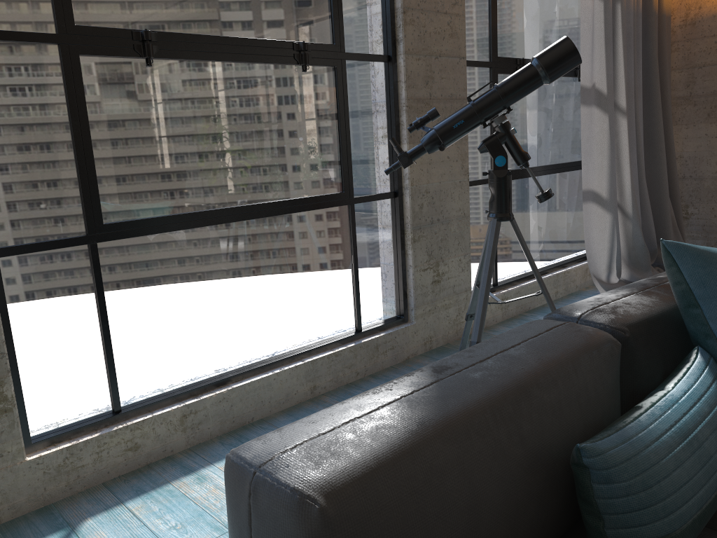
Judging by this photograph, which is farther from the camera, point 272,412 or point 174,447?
point 272,412

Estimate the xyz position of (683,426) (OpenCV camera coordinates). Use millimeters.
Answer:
(549, 267, 1048)

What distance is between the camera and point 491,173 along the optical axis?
7.85 ft

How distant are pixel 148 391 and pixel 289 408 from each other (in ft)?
1.98

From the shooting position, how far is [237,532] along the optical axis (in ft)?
2.65

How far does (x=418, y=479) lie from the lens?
0.81 metres

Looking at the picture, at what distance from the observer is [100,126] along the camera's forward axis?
6.65 feet

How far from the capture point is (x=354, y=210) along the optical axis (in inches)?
111

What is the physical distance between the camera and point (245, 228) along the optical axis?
244cm

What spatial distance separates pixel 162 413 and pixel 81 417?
0.27 m

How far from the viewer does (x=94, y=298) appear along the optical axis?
2.07m

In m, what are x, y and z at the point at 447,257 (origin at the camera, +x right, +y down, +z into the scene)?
(0.46, -0.06, 3.20)

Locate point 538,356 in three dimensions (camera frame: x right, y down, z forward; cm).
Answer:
(32, 15, 109)

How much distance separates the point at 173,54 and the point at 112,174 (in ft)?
1.56

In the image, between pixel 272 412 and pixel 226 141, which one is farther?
pixel 272 412

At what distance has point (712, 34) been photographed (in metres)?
4.39

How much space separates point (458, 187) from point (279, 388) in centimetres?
140

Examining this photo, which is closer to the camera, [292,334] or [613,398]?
[613,398]

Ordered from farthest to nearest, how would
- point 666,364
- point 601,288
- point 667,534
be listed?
point 601,288 > point 666,364 > point 667,534

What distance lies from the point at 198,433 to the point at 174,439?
9cm

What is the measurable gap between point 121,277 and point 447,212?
1.67 m

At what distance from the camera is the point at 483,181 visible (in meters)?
3.44

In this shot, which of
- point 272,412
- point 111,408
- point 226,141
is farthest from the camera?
point 272,412
